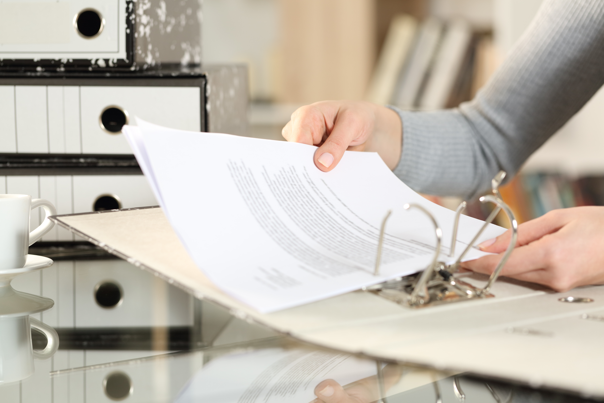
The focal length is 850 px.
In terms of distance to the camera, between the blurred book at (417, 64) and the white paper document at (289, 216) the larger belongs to the blurred book.
